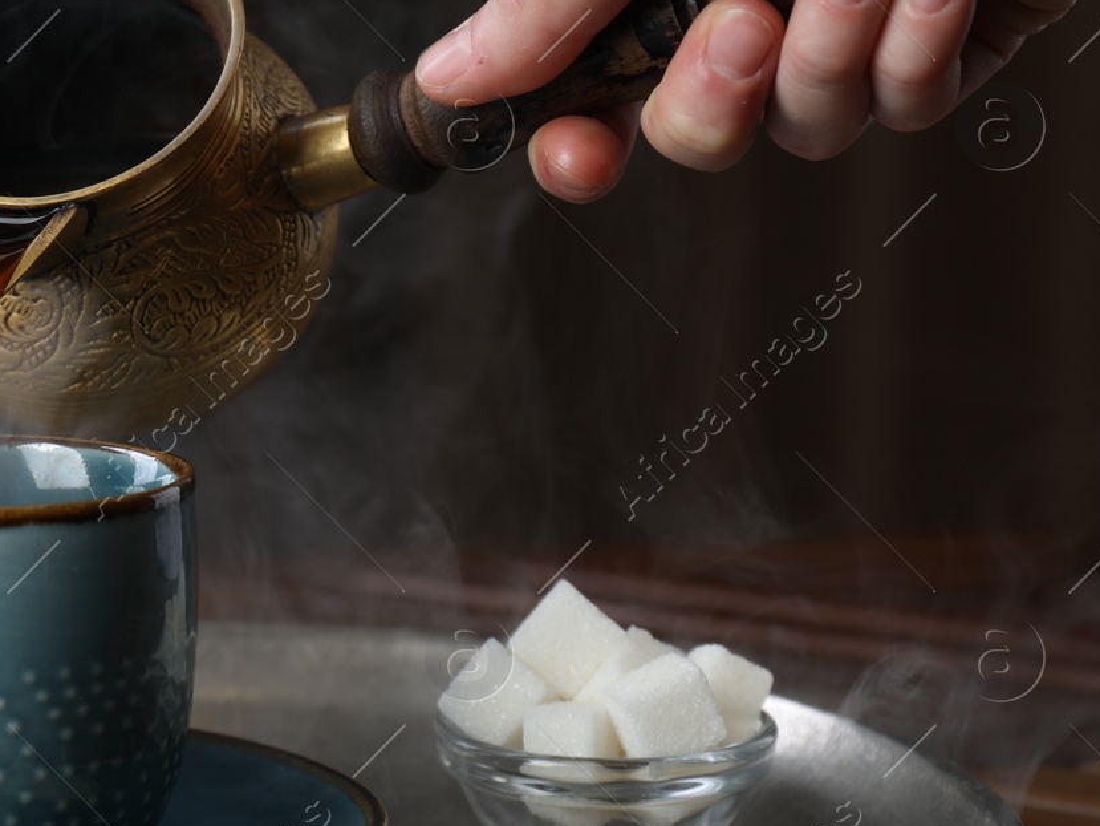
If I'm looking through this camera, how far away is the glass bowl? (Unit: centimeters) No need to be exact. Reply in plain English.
The depth is 52 centimeters.

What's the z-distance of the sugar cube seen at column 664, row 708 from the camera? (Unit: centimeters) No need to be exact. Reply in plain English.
Somewhere near 53 centimeters.

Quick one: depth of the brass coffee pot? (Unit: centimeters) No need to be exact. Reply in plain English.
Estimated at 54 centimeters.

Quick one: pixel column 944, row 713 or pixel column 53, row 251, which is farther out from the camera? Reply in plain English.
Pixel column 944, row 713, by depth.

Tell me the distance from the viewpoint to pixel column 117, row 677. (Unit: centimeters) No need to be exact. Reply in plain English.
It's roughly 48 centimeters from the lens.

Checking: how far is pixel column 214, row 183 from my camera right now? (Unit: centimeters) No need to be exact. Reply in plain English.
Approximately 54 centimeters.

